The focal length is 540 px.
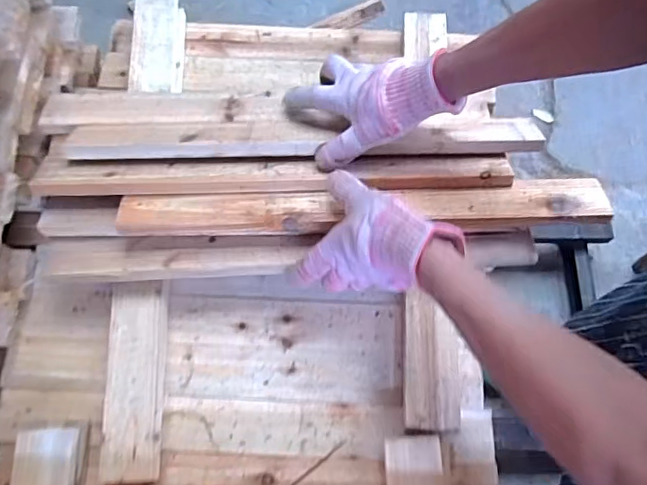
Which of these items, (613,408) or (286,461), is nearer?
(613,408)

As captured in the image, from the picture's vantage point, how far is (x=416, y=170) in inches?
21.87

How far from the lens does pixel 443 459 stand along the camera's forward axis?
50.3cm

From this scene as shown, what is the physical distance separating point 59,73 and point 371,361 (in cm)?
50.1

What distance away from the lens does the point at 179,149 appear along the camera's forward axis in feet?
1.82

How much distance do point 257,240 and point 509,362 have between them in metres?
0.28

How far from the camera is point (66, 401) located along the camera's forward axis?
0.55 m

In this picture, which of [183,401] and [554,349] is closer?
[554,349]

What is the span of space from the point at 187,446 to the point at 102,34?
141.8cm

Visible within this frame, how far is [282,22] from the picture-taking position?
1609 mm

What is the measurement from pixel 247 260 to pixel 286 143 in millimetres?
127

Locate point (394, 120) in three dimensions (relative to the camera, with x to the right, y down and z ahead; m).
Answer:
(0.069, -0.117, 0.515)

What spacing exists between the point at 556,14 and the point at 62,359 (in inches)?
21.94

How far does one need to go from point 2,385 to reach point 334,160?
1.346 ft

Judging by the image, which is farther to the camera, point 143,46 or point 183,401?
point 143,46

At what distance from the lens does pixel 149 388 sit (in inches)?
20.52

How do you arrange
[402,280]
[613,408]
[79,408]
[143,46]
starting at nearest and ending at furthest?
[613,408] < [402,280] < [79,408] < [143,46]

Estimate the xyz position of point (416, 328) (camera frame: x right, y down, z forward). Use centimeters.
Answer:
(9.4, 8.8, 54.6)

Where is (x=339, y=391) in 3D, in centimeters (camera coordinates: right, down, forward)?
(1.6, 15.3, 55.2)

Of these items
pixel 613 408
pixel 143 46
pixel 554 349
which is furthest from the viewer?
pixel 143 46

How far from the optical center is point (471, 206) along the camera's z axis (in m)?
0.54

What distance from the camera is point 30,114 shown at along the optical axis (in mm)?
578

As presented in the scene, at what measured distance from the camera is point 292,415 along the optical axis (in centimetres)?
54.5
